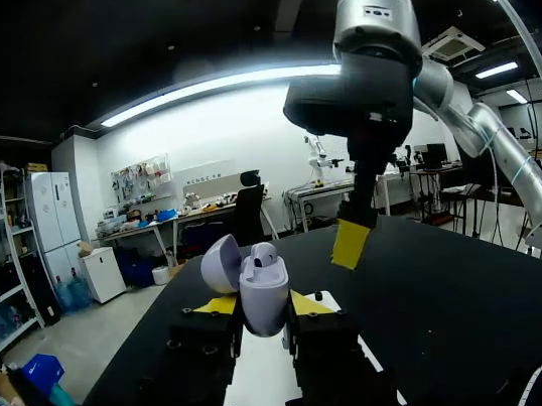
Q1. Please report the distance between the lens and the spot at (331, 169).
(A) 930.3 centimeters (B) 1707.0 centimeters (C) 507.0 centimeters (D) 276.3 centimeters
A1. D

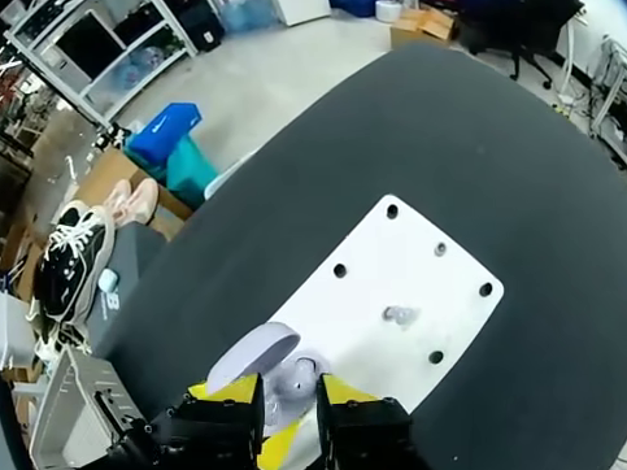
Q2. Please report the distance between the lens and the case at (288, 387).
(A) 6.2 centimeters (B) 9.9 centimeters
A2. B

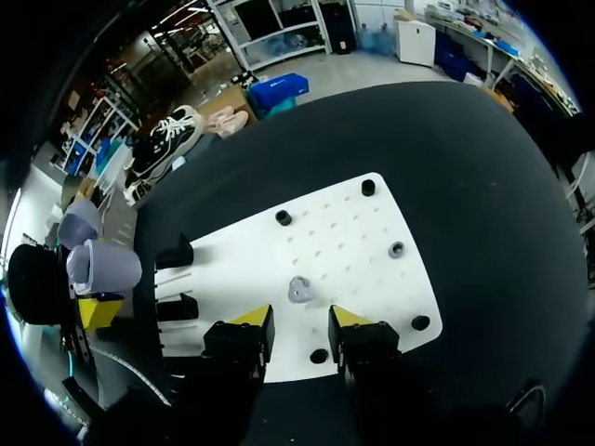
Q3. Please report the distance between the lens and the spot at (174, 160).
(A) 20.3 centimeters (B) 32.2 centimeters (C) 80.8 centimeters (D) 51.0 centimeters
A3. D

